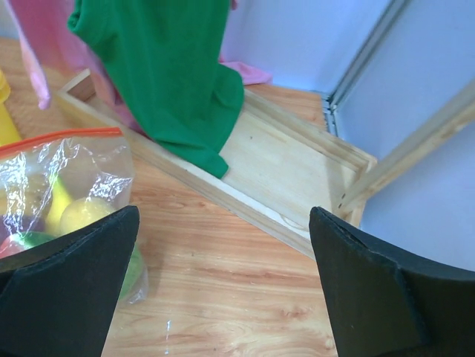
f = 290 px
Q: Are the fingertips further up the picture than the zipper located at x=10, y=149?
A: no
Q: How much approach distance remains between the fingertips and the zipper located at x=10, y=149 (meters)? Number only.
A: 0.117
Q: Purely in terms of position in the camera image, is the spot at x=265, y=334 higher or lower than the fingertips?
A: lower
